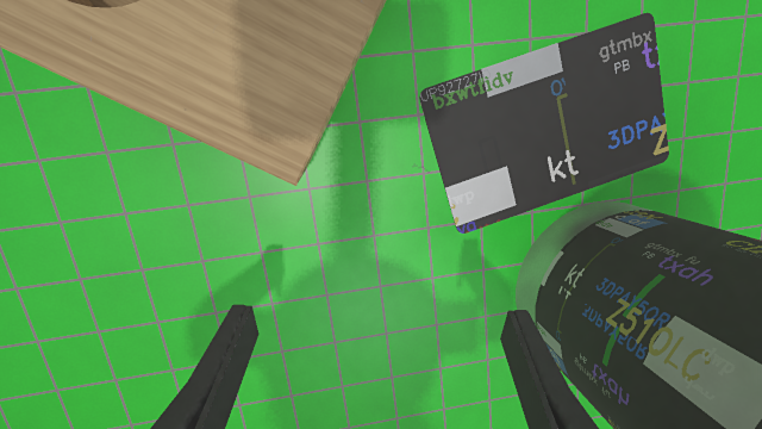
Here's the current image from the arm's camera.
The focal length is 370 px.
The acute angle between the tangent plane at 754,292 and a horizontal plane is 90 deg.
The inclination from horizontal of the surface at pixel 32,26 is 0 deg.
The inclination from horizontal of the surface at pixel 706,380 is 90 deg.
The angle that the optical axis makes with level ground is 74 deg.
